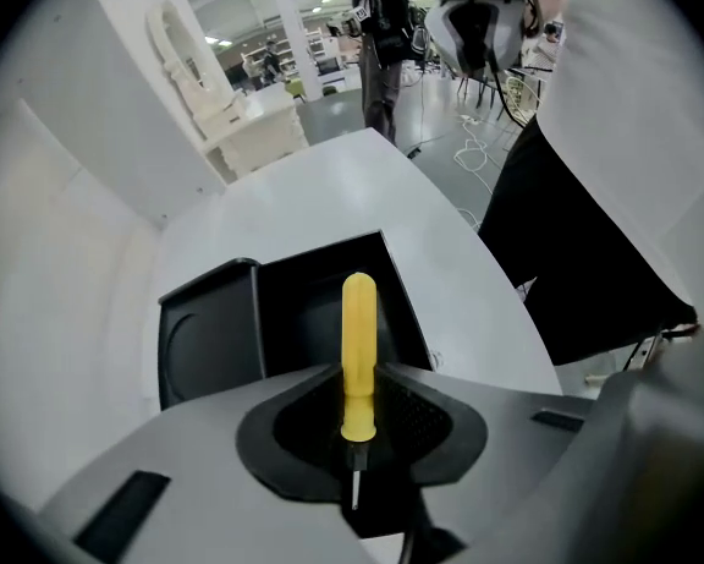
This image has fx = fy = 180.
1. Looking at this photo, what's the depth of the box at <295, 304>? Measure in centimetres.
19.4 cm.
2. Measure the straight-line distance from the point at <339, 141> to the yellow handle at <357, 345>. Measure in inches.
16.3 in.
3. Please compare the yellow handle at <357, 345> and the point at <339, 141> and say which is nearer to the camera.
The yellow handle at <357, 345>.
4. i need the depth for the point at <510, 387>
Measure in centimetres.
13.0 cm.
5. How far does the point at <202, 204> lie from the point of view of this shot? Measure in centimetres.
33.5 cm.
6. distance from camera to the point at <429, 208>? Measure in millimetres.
226 mm.
